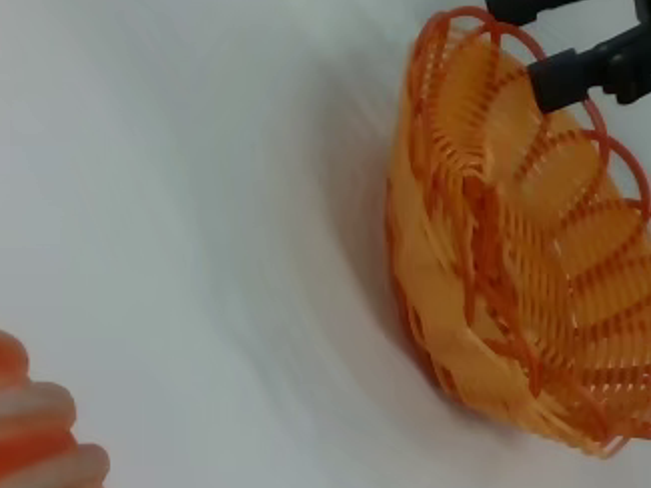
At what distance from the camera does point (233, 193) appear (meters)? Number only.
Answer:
0.401
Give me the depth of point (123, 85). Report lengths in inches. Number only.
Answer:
15.6
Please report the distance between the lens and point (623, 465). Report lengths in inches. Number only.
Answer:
18.3
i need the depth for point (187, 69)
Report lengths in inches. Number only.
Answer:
16.6
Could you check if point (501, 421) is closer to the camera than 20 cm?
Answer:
no
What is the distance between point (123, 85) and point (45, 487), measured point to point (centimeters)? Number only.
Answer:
17.4
